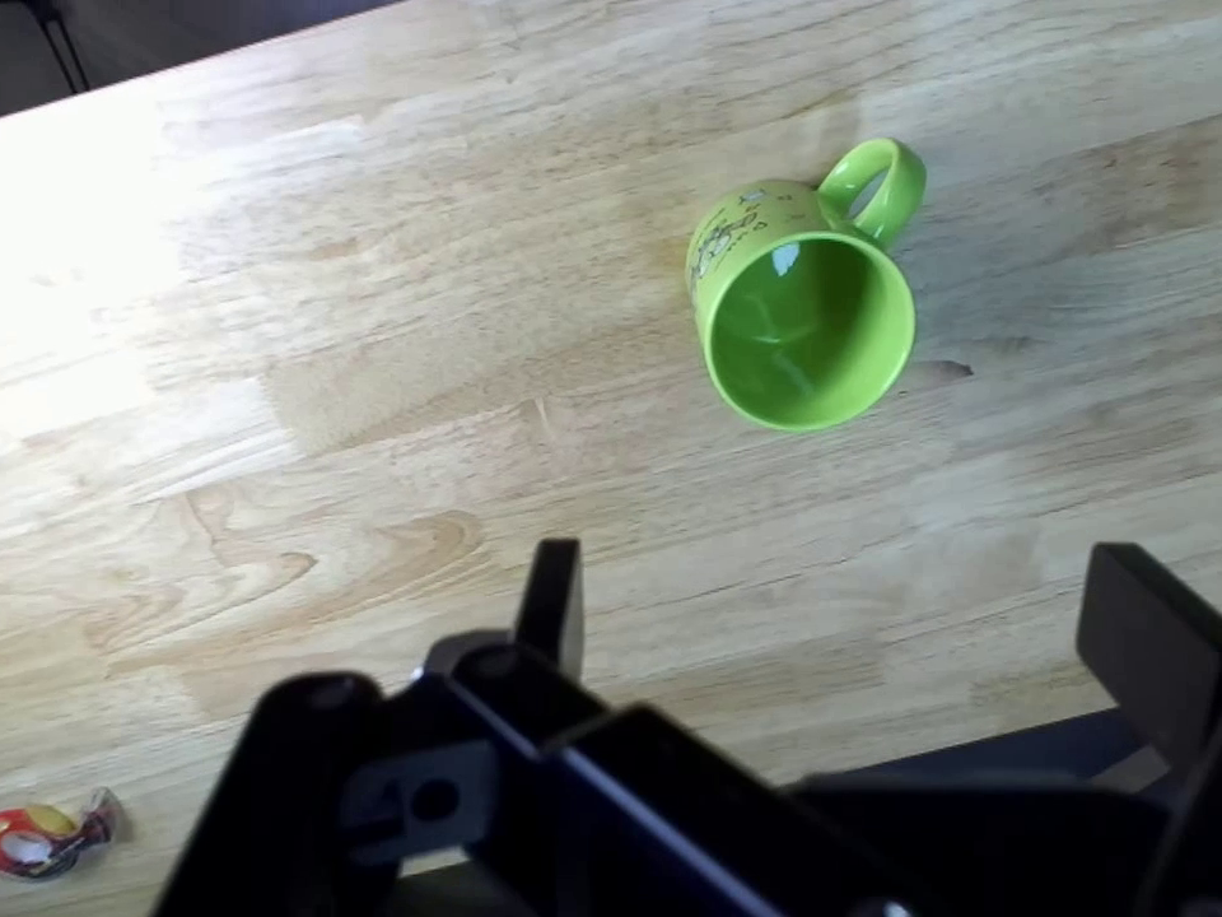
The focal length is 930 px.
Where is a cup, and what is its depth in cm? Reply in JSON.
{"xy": [803, 305], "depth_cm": 46.1}
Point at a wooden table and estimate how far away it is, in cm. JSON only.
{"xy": [442, 383], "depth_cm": 47.5}
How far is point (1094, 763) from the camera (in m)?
0.655
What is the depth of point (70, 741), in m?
0.571
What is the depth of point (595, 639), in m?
0.563
